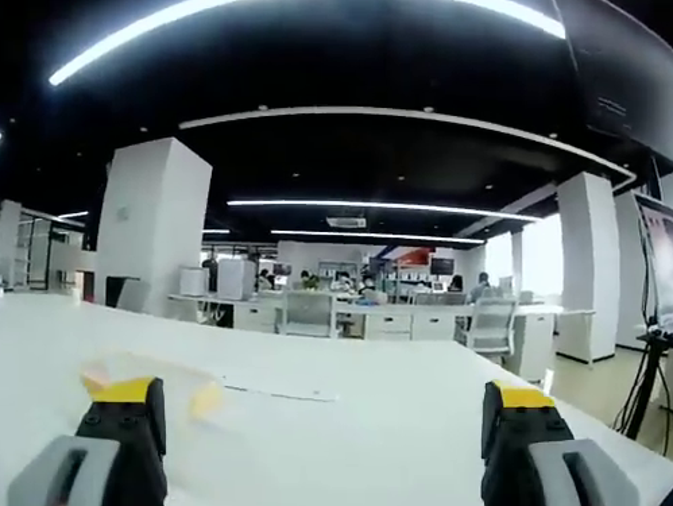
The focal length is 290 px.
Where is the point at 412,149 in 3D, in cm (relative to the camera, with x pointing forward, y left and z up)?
(351.3, -100.9, 137.5)

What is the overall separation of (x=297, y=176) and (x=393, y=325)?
3.035 metres

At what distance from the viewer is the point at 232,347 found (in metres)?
0.828

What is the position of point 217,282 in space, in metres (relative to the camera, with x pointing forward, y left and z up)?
(2.654, 1.178, -0.292)

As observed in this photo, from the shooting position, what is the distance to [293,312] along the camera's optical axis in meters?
2.378

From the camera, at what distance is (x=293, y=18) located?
63.42 inches

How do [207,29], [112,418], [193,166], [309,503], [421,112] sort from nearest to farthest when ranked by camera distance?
[112,418] < [309,503] < [207,29] < [421,112] < [193,166]

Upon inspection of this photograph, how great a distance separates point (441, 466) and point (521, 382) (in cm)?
40.9

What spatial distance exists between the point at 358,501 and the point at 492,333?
101.52 inches

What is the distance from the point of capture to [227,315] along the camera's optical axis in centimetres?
474.0

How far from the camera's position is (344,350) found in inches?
36.19

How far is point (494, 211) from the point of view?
17.089 ft

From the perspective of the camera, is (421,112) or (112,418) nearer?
(112,418)

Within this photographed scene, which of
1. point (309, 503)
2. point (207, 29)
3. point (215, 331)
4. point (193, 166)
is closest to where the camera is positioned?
point (309, 503)

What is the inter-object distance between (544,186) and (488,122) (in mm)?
2305

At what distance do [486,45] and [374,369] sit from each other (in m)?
2.492

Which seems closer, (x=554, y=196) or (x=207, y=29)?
(x=207, y=29)

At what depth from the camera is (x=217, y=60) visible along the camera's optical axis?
1.979 m

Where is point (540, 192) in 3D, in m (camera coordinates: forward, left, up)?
(4.116, -3.699, 1.119)

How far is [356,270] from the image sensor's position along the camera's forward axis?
5.328 m

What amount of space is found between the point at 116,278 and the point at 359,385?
2.964m

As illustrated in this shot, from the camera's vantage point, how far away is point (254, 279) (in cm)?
288.4

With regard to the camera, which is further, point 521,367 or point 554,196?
point 554,196
